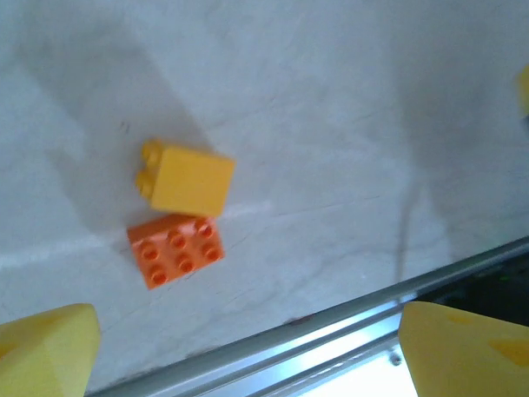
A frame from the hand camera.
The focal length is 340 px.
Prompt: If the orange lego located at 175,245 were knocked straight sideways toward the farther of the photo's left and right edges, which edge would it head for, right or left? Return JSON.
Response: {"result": "right"}

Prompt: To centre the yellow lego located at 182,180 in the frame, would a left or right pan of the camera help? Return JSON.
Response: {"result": "left"}

